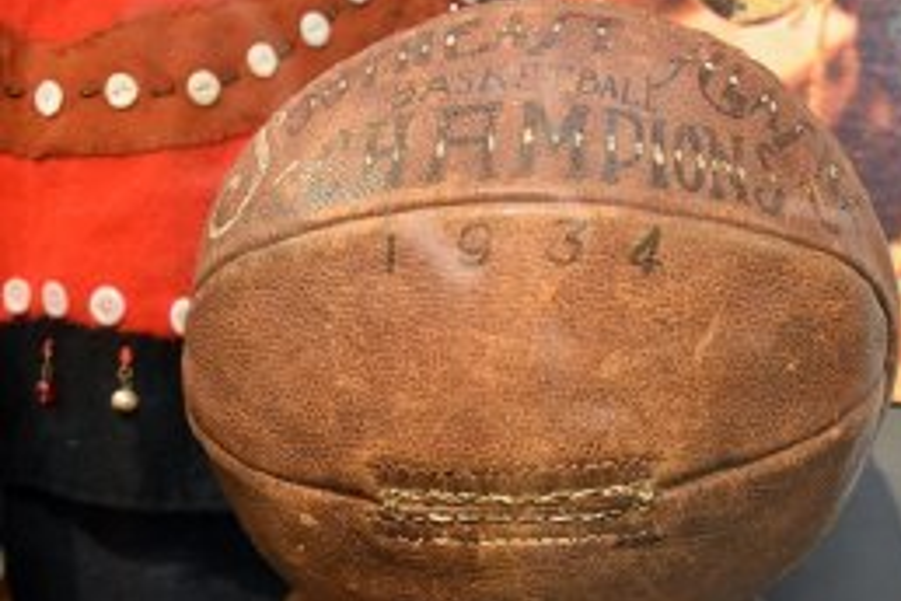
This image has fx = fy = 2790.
depth reading for the surface at 22,64: 113.3 centimetres
the trophy at 529,557 depth: 94.4 centimetres
3D dist the leather basketball at 543,330 to the trophy at 529,557: 8.0 centimetres
sensor-to-leather basketball at 543,330 distance: 91.2 centimetres
the surface at 501,291 distance to camera: 91.3 centimetres
the surface at 260,469 z-depth: 97.9 centimetres
